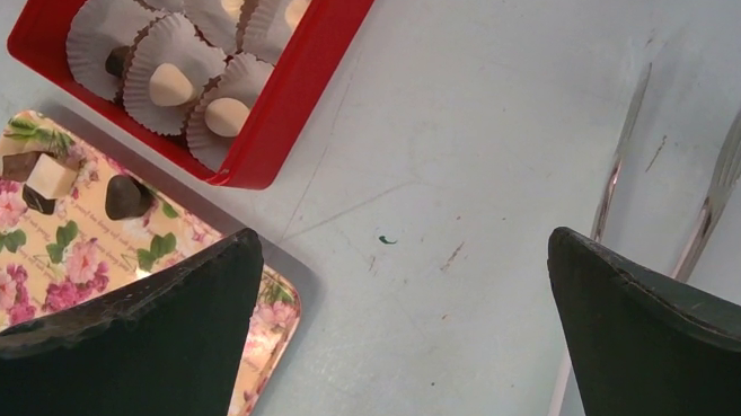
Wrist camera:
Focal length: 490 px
Question: Tell me the width of the chocolate at (x=130, y=198) in the real world. Measure in inches. Use a full sentence.
Answer: The chocolate at (x=130, y=198) measures 1.3 in across.

Question: So how far away from us is the chocolate at (x=130, y=198) in this picture in inches? Use a full sentence.
Answer: The camera depth at the chocolate at (x=130, y=198) is 13.8 in.

Question: i need the depth for the white paper cup at (x=169, y=44)
Measure in inches. Use a full sentence.
Answer: The white paper cup at (x=169, y=44) appears at a camera distance of 14.1 in.

